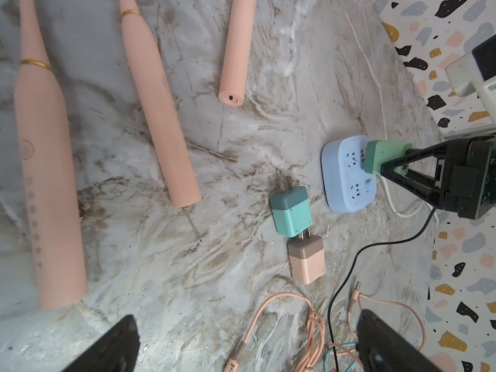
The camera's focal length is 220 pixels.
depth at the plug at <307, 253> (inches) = 10
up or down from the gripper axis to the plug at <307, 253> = down
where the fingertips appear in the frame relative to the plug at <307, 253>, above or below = below
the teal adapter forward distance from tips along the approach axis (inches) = 6
